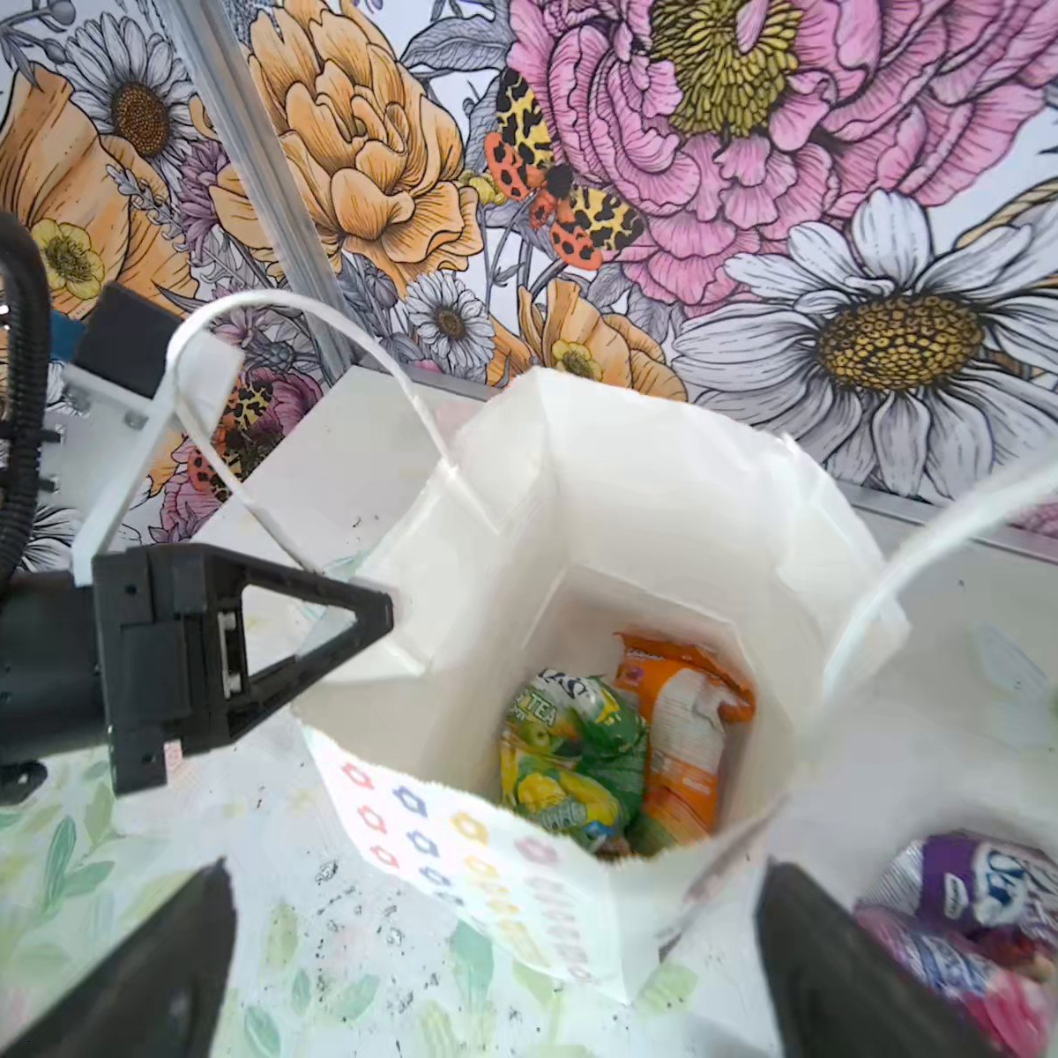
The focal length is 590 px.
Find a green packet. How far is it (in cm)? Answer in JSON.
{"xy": [574, 736], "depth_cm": 38.4}
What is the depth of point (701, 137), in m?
0.415
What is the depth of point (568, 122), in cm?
45.8
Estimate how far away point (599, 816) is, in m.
0.337
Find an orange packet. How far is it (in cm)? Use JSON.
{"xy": [685, 689], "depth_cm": 37.8}
